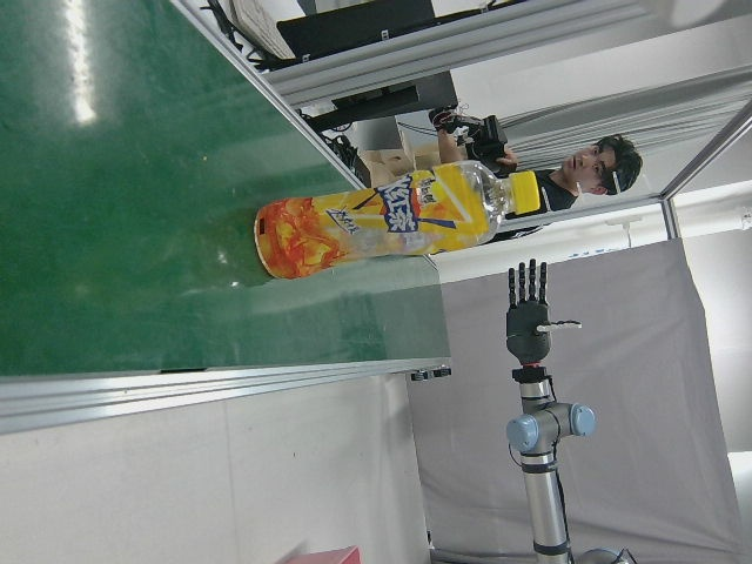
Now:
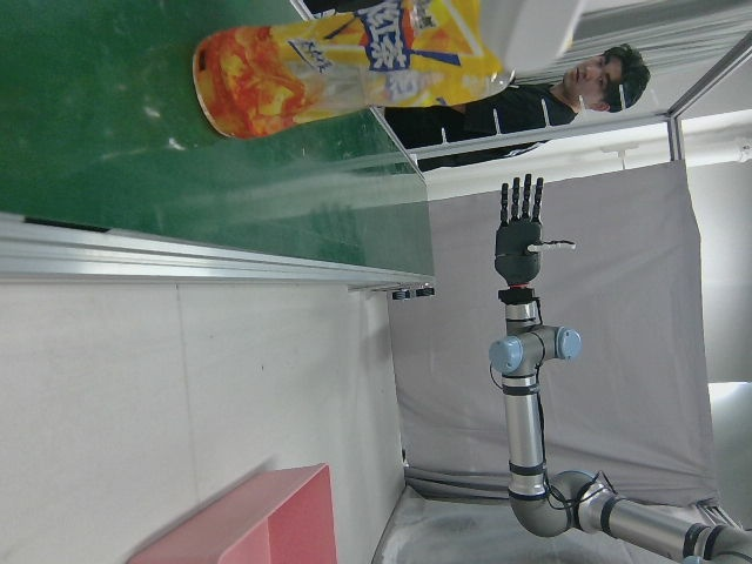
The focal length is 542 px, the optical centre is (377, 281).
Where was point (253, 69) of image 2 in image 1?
[300, 233]
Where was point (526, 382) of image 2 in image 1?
[544, 460]
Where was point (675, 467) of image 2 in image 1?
[703, 542]
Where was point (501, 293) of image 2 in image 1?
[514, 372]
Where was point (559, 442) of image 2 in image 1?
[583, 519]
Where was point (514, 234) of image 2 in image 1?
[522, 315]
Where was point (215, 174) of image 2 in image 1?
[271, 309]
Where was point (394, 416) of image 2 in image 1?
[417, 497]
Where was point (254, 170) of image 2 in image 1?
[297, 298]
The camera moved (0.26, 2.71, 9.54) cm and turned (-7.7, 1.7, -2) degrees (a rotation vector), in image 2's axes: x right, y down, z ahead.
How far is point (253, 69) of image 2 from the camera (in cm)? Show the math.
Match in image 1: (300, 233)
Lens distortion: small
Without the rotation = (300, 233) rotated by (7.7, -1.7, 2) degrees = (285, 155)
Parallax in y = 155 − 69 = 86 px
Pixels from centre = 155 − 281 = -126 px
Depth = (focal length × move down − pixels from centre × move ahead) ÷ parallax = (542 × 2.71 − (-126) × 9.54) ÷ 86 = (1468.82 − (-1202.04)) ÷ 86 = 2670.86 ÷ 86 = 31.1 cm
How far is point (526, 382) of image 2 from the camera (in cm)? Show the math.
Match in image 1: (544, 460)
Lens distortion: small
Without the rotation = (544, 460) rotated by (7.7, -1.7, 2) degrees = (516, 386)
Parallax in x = 516 − 526 = -10 px
Pixels from centre = 516 − 377 = 139 px
Depth = (focal length × move right − pixels from centre × move ahead) ÷ parallax = (542 × 0.26 − 139 × 9.54) ÷ (-10) = (140.92 − 1326.06) ÷ (-10) = -1185.14 ÷ (-10) = 118.5 cm
